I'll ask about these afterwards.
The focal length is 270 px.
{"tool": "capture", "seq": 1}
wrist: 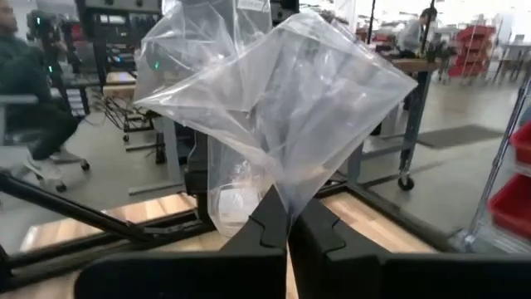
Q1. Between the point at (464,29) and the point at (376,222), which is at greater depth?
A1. It's the point at (464,29).

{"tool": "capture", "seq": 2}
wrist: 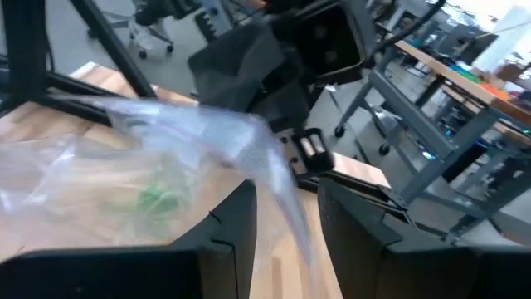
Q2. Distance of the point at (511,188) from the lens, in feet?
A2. The depth is 5.2 ft.

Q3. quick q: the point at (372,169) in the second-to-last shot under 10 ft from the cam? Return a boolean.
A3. True

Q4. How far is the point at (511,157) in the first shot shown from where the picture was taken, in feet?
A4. Roughly 4.0 ft from the viewpoint.

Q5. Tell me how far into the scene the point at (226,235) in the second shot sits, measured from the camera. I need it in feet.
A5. It's about 0.2 ft away.

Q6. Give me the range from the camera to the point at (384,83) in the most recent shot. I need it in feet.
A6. Around 6.9 ft.

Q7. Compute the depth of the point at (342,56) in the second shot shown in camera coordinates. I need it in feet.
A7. Estimated at 0.6 ft.

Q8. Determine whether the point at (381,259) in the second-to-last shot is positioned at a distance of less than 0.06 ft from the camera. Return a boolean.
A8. False

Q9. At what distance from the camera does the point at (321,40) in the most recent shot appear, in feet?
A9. The depth is 0.6 ft.

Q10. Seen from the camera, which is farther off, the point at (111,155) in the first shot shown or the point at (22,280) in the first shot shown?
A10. I'd go with the point at (111,155) in the first shot shown.

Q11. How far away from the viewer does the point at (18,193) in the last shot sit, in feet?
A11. The depth is 1.0 ft.

